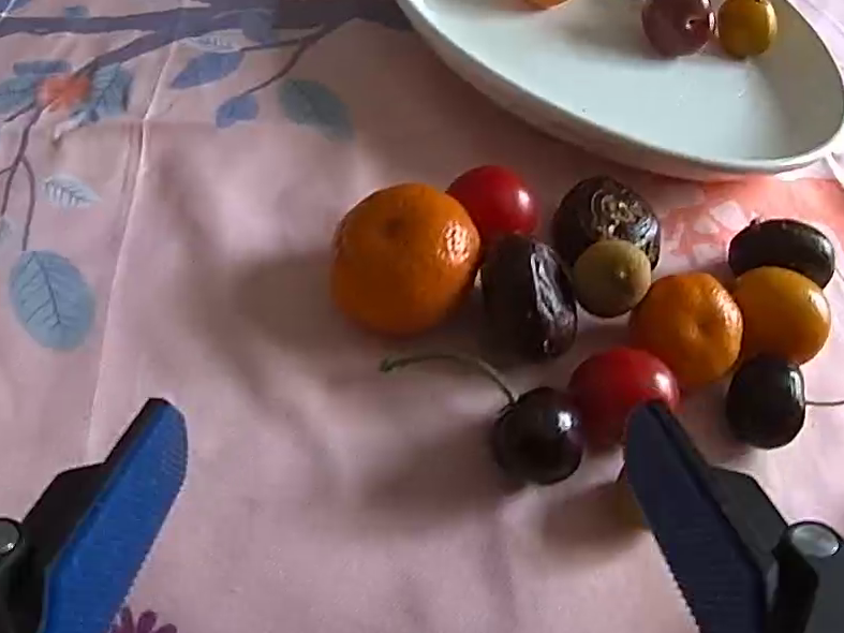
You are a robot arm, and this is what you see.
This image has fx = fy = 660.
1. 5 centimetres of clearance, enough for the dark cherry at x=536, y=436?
yes
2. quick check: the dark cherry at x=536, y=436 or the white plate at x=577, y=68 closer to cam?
The dark cherry, it seems.
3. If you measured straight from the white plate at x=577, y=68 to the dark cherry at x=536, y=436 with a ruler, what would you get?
Somewhere around 19.4 centimetres.
